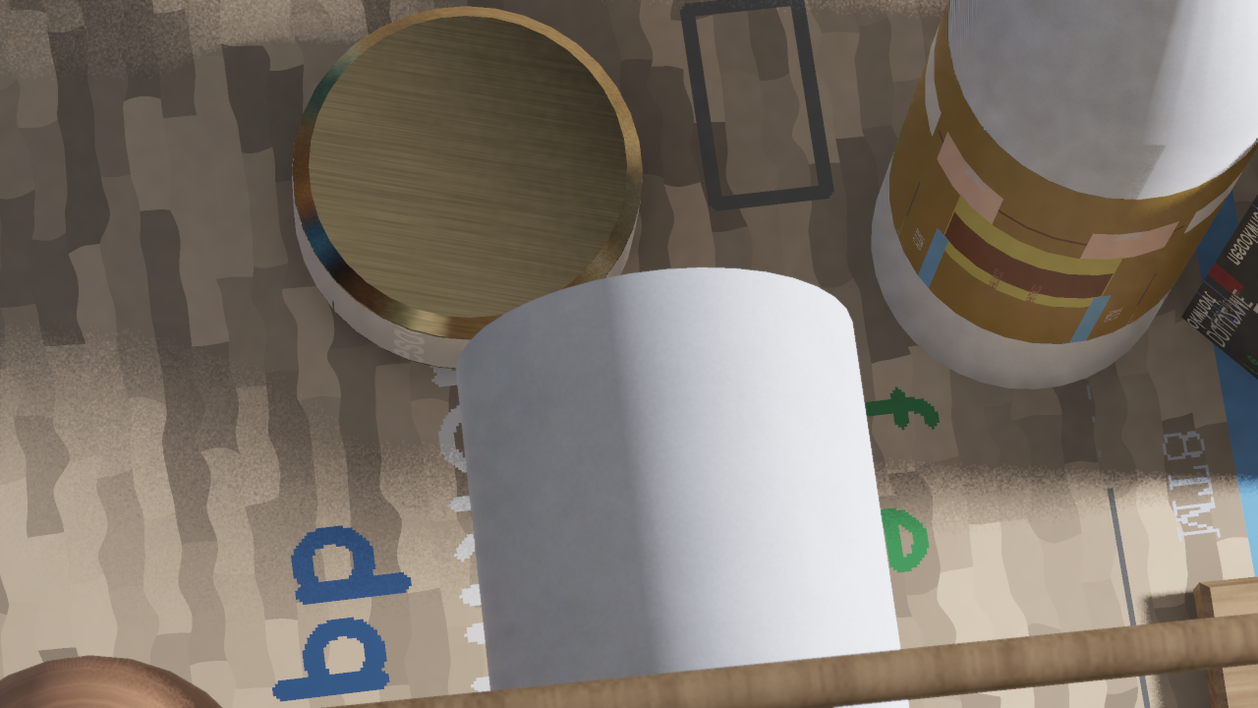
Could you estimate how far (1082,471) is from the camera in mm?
1079

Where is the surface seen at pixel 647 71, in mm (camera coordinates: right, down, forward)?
(5, -71, 1102)

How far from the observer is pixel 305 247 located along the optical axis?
3.488 feet

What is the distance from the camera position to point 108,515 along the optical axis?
106.1cm

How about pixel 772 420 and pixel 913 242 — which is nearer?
pixel 772 420

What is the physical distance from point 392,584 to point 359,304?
0.069m

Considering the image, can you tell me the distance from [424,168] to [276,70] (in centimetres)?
6.3

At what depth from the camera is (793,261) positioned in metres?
1.090

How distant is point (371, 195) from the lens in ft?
3.449

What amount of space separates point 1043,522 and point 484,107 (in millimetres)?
171

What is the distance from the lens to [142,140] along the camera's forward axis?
1089 mm

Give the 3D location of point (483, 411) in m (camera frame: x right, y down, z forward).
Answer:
(-0.026, 0.010, 0.780)

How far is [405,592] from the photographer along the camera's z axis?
106.0 centimetres

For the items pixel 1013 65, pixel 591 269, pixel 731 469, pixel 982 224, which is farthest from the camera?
pixel 591 269

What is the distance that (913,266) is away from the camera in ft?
3.439

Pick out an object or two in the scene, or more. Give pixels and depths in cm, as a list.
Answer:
- can (461,177): 105.4 cm

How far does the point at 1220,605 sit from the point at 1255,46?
20.9 centimetres

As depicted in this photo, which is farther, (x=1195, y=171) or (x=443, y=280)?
(x=443, y=280)
